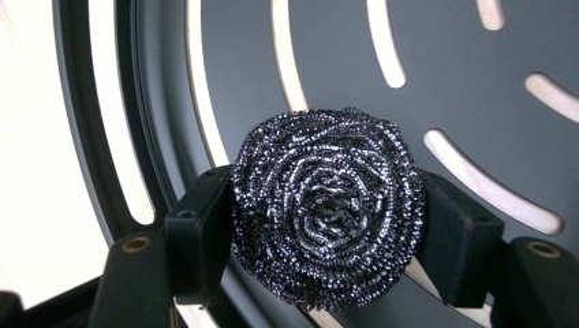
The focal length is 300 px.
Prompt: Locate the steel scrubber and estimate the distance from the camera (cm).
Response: [328, 208], 7.3 cm

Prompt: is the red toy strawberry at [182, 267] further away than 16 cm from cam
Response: no red toy strawberry in this image

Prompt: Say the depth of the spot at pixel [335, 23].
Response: ~12.4 cm

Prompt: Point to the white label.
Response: no white label in this image

